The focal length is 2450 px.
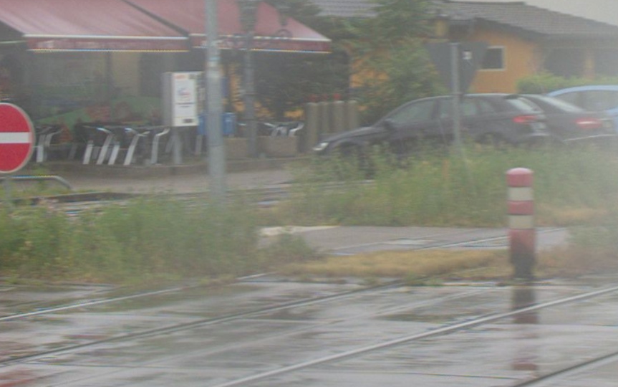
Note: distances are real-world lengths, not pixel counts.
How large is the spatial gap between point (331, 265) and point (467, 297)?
8.62ft

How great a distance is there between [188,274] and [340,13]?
3560 centimetres

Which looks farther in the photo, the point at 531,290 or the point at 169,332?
the point at 169,332

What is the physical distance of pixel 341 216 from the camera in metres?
25.6

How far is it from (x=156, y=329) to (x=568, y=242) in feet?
14.7

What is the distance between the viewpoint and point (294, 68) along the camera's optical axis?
181ft

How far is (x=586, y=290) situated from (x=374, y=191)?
6724 millimetres

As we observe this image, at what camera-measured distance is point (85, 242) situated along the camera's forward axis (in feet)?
63.3

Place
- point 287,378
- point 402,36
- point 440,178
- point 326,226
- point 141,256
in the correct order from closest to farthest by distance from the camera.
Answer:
point 287,378
point 141,256
point 326,226
point 440,178
point 402,36

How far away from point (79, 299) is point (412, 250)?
114 inches

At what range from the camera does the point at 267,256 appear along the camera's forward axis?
20.5 meters

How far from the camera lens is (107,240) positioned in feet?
65.9

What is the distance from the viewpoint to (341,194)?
84.3 feet

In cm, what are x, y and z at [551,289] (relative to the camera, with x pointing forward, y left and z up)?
(1799, -176, -69)

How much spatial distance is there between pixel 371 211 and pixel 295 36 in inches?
1042

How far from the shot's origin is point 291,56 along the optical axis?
55004 millimetres

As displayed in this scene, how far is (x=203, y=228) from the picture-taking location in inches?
794

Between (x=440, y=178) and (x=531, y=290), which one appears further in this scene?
(x=440, y=178)

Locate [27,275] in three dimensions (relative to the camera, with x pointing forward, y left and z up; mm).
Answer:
(20801, 2390, -690)

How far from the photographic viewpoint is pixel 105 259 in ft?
65.5

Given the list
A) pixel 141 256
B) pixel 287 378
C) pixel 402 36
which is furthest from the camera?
pixel 402 36

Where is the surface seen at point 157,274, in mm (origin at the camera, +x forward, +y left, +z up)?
(19099, 1181, -620)
